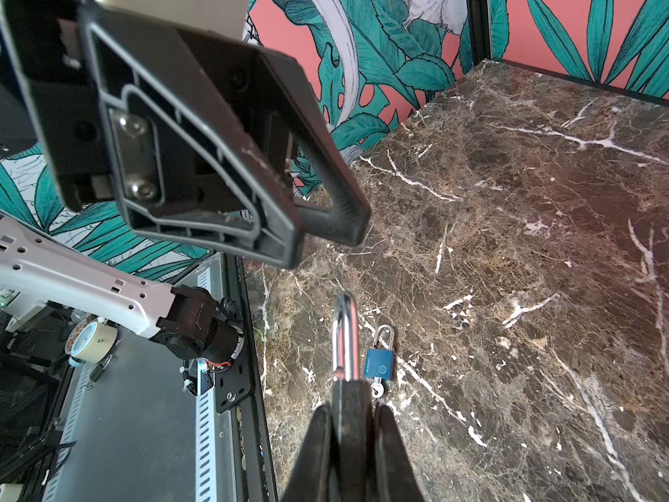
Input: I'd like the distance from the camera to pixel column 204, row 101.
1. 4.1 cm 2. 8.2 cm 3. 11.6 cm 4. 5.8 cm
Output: 2
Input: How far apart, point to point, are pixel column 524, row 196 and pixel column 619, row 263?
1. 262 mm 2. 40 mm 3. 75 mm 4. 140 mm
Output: 4
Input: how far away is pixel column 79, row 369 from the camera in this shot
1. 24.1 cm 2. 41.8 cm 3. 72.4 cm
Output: 3
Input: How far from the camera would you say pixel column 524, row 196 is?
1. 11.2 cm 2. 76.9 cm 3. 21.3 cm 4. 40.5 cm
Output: 4
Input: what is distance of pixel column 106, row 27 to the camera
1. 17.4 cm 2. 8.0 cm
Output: 2
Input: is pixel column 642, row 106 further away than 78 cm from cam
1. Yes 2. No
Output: 2
